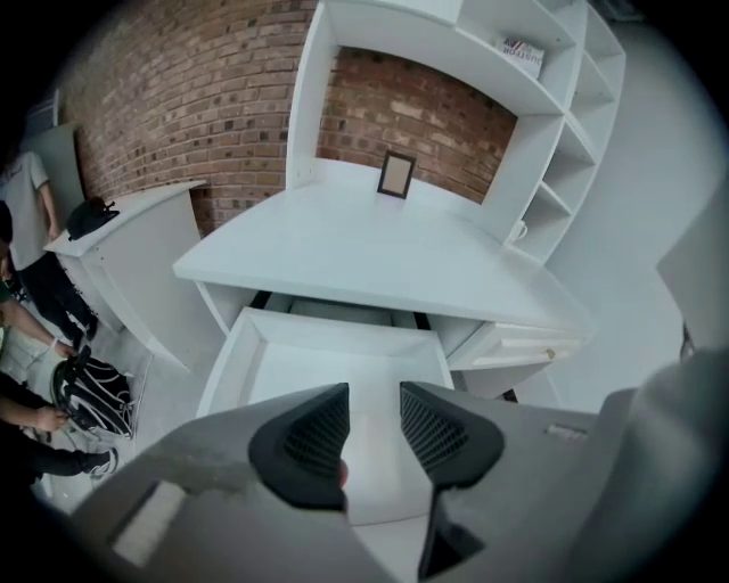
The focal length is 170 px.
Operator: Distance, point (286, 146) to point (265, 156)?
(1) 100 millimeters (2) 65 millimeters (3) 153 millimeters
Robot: (1)
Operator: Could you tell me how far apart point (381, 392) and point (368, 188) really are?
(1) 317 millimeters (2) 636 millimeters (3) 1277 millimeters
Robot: (2)
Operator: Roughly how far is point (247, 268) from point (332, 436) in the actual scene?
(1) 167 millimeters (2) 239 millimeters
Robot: (1)
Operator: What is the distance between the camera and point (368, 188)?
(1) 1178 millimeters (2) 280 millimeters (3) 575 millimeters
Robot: (3)
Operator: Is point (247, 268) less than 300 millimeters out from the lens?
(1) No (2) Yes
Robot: (2)
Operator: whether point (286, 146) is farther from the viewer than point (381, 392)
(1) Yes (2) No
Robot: (1)
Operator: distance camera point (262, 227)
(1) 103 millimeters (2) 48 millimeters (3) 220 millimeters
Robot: (3)
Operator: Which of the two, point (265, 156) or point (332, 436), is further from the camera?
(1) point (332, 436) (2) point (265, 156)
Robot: (2)
